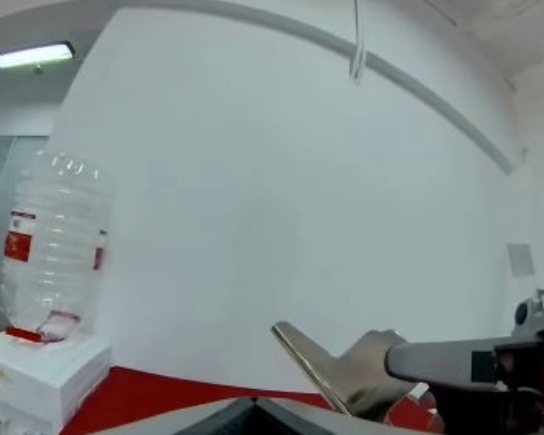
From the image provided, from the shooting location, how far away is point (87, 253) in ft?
1.479

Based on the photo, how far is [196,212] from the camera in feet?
2.271

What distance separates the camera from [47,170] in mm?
392

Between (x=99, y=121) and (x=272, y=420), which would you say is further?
(x=99, y=121)

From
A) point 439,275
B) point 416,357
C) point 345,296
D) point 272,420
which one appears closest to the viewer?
point 272,420

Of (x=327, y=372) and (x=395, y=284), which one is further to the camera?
(x=395, y=284)

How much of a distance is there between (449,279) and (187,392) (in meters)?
1.147

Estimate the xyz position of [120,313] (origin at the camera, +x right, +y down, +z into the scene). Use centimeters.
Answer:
(-45.9, 26.9, 57.2)

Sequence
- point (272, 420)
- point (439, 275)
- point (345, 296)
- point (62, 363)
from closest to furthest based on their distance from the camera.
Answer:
1. point (272, 420)
2. point (62, 363)
3. point (345, 296)
4. point (439, 275)

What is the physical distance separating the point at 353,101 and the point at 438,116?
534 mm

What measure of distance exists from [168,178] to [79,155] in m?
0.326

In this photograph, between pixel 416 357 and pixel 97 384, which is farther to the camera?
pixel 97 384

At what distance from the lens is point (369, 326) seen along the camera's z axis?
755mm

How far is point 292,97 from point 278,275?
2.109 ft

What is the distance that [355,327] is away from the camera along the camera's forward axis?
74.0 centimetres

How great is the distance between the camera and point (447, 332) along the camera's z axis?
0.851 m

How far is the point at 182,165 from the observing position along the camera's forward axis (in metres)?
0.712

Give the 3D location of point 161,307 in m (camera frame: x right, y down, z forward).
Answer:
(-0.333, 0.256, 0.607)

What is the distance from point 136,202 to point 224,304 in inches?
16.30

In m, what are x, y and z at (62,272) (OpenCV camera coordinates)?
(-0.464, 0.092, 0.393)

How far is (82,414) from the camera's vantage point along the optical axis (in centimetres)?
28.8

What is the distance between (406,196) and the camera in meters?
0.904

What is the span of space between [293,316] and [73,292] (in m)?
0.633
